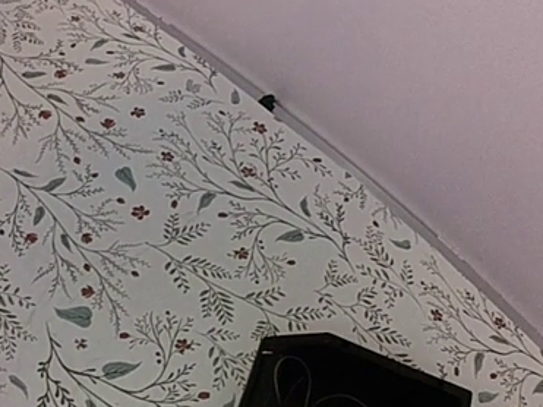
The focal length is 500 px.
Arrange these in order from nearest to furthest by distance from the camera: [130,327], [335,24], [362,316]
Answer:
[130,327] < [362,316] < [335,24]

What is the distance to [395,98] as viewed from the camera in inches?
21.51

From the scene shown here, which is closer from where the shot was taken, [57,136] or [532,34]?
[532,34]

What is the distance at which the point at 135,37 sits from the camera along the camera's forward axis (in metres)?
0.644

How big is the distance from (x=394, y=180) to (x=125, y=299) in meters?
0.353

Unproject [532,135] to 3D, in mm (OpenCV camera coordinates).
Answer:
(265, -72, 460)

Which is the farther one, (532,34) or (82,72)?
(82,72)

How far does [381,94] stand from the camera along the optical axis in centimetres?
55.4

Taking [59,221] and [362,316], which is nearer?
[59,221]

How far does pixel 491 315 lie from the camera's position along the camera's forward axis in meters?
0.534

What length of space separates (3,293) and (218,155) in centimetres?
27.4

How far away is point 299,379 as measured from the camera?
39.9 cm

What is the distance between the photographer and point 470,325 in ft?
1.693

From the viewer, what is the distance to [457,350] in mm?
492

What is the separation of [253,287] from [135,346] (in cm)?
12.6

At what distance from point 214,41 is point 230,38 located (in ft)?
0.102

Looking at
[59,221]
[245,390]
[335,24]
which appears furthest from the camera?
[335,24]

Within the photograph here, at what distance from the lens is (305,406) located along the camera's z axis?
1.296 feet

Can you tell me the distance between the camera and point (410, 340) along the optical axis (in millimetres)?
483

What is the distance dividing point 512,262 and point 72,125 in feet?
1.748

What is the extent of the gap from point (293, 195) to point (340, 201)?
0.056m

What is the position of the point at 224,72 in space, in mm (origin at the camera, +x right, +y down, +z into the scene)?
(-62, -177, 658)

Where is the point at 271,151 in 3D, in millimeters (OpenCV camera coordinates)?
(0, -60, 581)
